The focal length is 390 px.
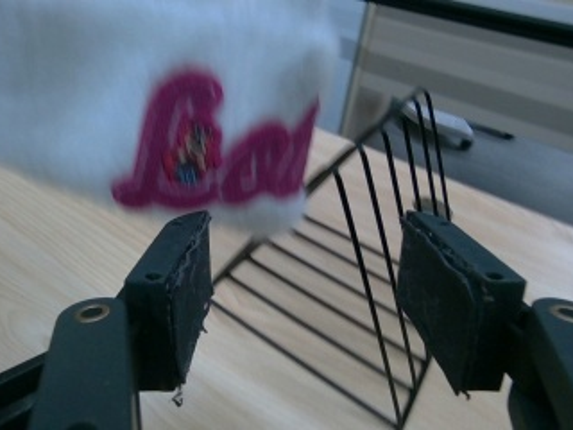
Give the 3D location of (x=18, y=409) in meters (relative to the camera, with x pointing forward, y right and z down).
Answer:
(0.060, -0.043, 0.031)

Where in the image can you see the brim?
(117, 81)

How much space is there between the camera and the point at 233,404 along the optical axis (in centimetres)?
27.8

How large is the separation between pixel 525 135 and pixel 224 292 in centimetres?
134.1

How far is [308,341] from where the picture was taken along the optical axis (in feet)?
1.063

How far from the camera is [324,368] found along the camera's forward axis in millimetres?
308

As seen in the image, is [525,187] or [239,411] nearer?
[239,411]

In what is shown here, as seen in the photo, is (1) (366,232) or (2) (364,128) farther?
(2) (364,128)

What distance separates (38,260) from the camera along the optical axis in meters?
0.355

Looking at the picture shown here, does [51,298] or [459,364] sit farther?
[51,298]

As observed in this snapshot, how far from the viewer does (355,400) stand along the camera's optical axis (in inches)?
11.45

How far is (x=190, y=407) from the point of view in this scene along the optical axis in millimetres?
273

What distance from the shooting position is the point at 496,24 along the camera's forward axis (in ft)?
3.059

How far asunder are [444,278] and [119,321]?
0.063 metres

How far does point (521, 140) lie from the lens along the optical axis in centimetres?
202.0

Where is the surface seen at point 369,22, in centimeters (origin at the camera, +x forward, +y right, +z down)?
(141.5, 30.0, -69.8)

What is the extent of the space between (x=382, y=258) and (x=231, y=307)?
168 mm

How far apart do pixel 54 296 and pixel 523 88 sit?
4.654 feet
